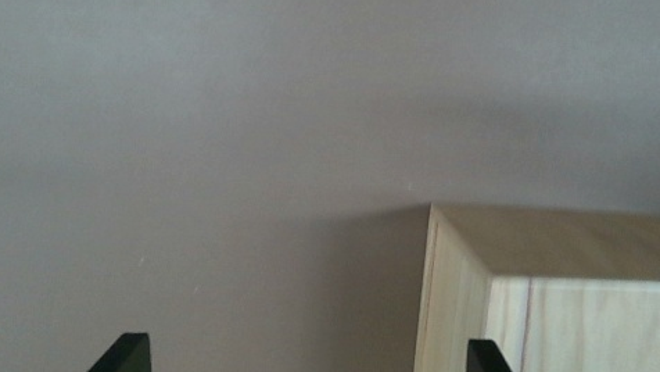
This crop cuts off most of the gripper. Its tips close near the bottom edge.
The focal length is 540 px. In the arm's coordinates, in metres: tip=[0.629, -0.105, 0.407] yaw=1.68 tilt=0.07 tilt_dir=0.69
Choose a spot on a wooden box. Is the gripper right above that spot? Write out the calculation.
Wooden box: pixel (635, 321)
Where the gripper would land: (319, 170)
Offset right in the image: about 0.227 m
Offset up in the image: about -0.084 m
Image right, in the arm's axes = (cos(yaw), sin(yaw)) = (cos(1.68), sin(1.68)) = (-0.109, 0.994)
Image up, in the arm's axes = (-sin(yaw), cos(yaw)) = (-0.994, -0.109)
Move = offset right * image right + offset up * image up = 0.227 * (-0.109, 0.994) + (-0.084) * (-0.994, -0.109) = (0.059, 0.235) m
Goal = tip + move = (0.629, -0.105) + (0.059, 0.235) = (0.688, 0.130) m
Distance to move = sqrt(0.059^2 + 0.235^2) = 0.242 m
Lined up (within 0.02 m)? 0.242 >= 0.02, so no
